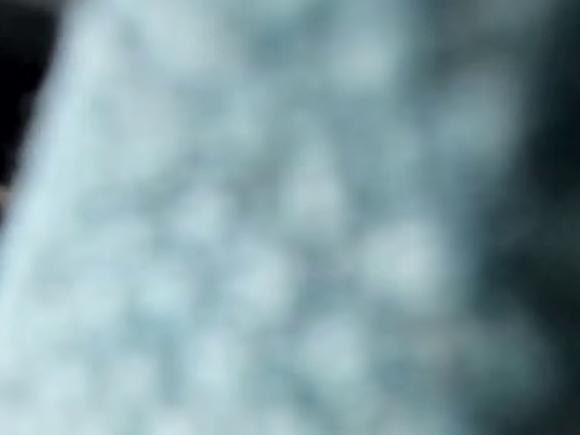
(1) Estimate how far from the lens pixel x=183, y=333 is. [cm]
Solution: About 3.2 cm.
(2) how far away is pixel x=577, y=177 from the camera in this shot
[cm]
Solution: About 2.5 cm.
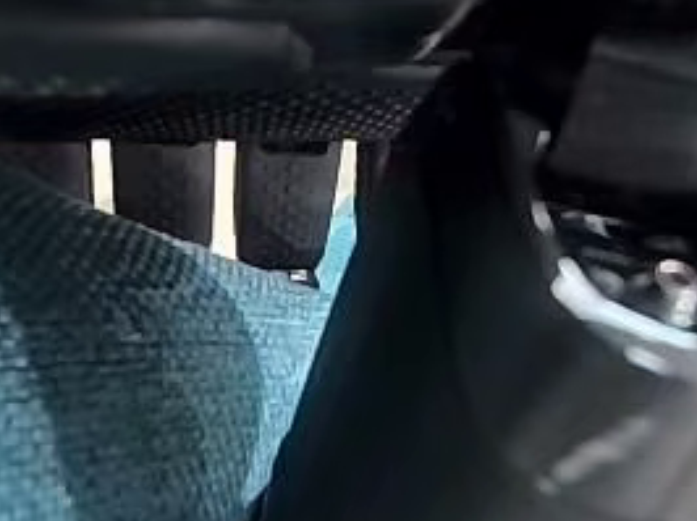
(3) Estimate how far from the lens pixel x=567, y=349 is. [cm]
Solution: About 5.7 cm.
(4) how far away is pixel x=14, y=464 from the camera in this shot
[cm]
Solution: About 6.9 cm.
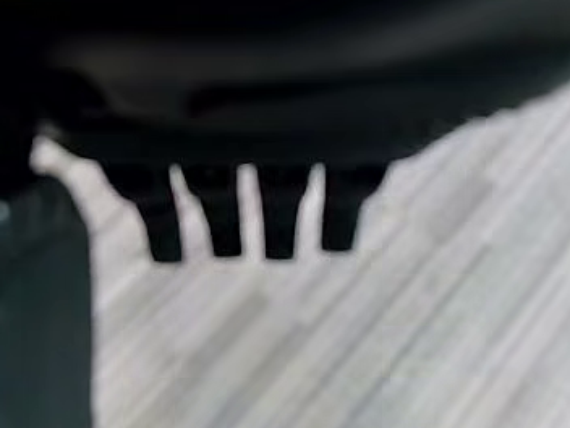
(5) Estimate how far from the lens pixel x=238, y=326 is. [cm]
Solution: About 63.6 cm.
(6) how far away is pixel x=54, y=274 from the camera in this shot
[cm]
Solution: About 7.8 cm.
